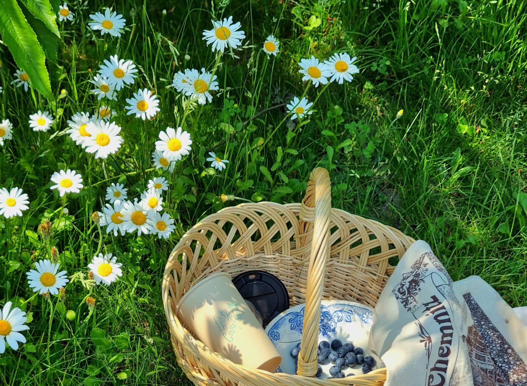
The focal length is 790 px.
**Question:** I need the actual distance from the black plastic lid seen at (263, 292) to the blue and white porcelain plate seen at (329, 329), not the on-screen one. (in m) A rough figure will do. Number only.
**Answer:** 0.11

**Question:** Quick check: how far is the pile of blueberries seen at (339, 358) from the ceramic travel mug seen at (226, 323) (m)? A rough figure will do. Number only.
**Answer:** 0.17

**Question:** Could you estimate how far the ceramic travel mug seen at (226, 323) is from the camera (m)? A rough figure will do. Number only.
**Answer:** 1.01

